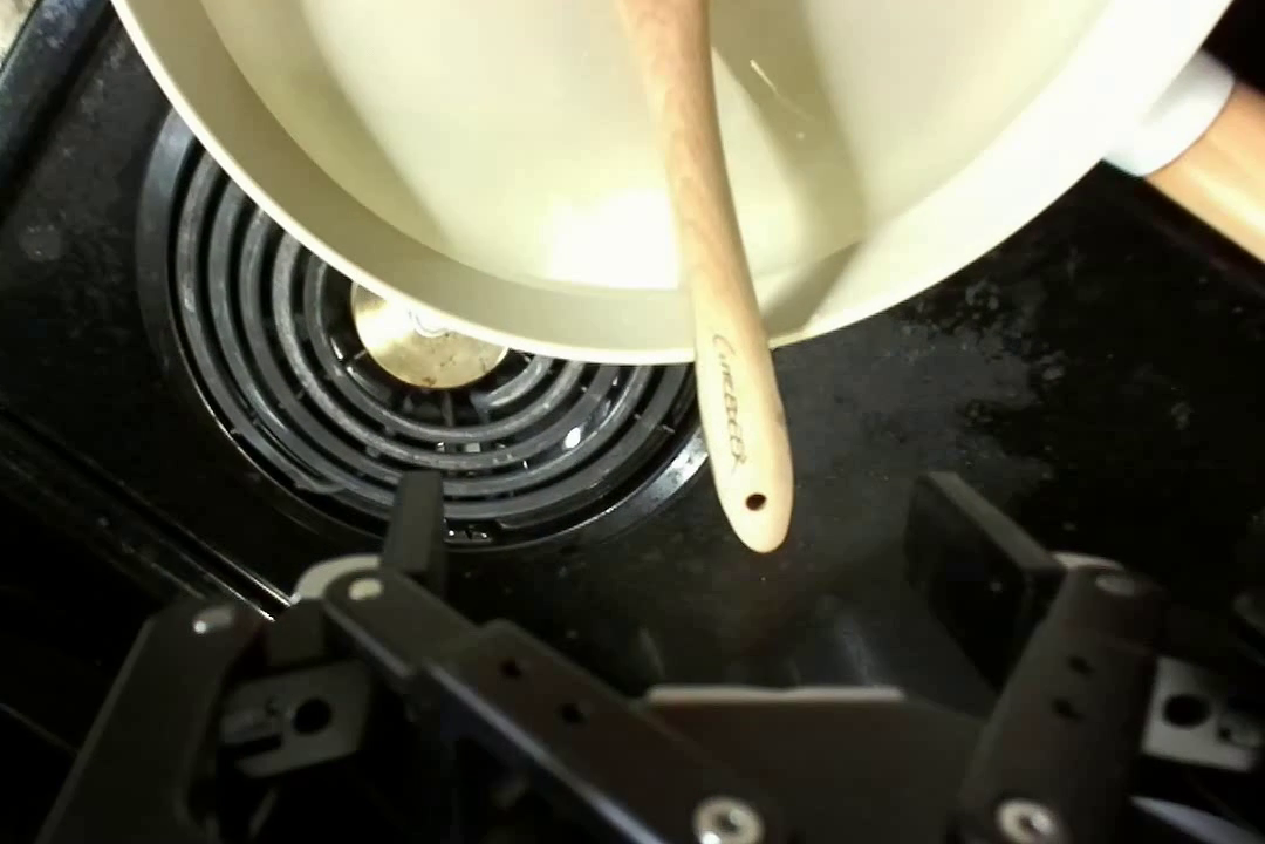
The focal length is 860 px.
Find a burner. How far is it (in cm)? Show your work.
Pixel: (356, 396)
Opposite edges: (140, 261), (651, 512)
Size in the image = sqrt((651 - 140)**2 + (512 - 261)**2) = 569 px
Real size ~ 21.9 cm
Depth = focal length * real size / size in the image = 860 * 21.9 / 569 = 33.1 cm
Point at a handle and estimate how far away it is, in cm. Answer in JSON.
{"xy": [742, 412], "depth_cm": 19.8}
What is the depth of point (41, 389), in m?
0.352
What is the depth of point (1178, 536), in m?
0.338
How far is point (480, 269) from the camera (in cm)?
27.7
